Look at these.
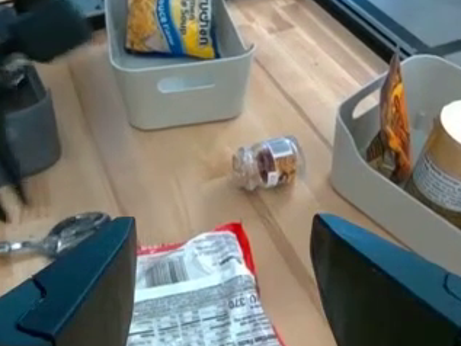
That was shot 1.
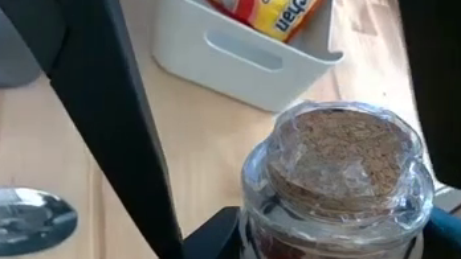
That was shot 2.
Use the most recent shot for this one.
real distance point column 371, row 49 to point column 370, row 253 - 425 mm.
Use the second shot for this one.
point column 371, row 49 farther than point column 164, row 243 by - 387 mm.
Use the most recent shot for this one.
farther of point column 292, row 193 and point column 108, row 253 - Point column 108, row 253.
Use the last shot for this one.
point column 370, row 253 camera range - 75 mm.
